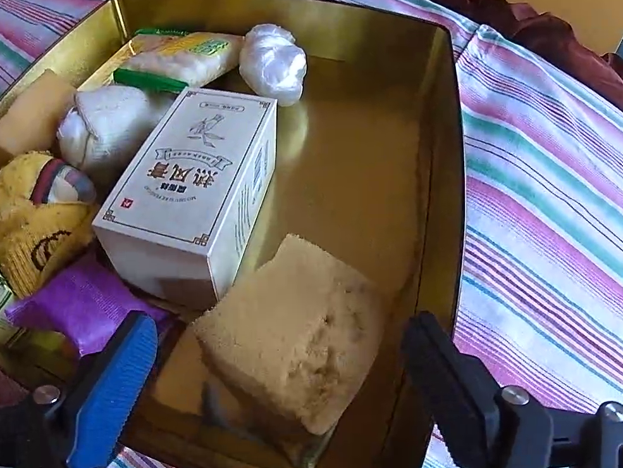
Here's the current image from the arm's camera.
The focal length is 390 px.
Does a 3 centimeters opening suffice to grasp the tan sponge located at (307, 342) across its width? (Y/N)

N

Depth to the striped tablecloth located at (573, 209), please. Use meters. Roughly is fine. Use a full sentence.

From the lens, the striped tablecloth located at (573, 209) is about 0.22 meters away.

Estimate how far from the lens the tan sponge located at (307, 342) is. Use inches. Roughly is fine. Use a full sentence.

Seen from the camera, the tan sponge located at (307, 342) lies at a depth of 5 inches.

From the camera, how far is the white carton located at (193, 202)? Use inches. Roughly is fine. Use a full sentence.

Seen from the camera, the white carton located at (193, 202) lies at a depth of 6 inches.

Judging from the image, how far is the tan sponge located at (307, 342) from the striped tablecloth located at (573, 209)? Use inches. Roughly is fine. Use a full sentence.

In the real scene, the tan sponge located at (307, 342) and the striped tablecloth located at (573, 209) are separated by 9 inches, point to point.

